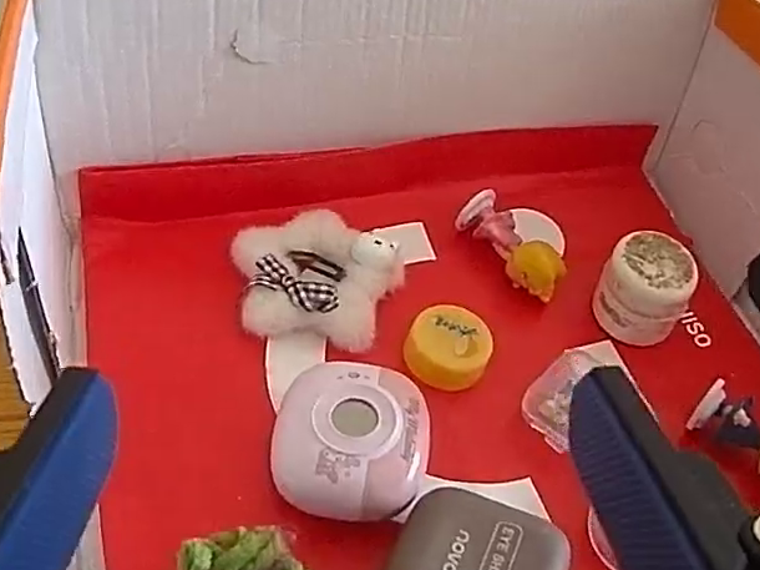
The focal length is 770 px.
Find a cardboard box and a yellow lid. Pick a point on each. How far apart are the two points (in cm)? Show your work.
Cardboard box: pixel (280, 49), depth ≈ 27.5 cm
Yellow lid: pixel (447, 352), depth ≈ 25.5 cm
Gap across the image ≈ 12.1 cm
Depth gap = 27.5 - 25.5 = 2.0 cm
Straight-line distance = √(gap across the image² + depth gap²) = √(12.1² + 2.0²) = 12.3 cm
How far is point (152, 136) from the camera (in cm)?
28.0
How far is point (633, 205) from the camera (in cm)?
33.7
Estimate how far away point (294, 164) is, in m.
0.302
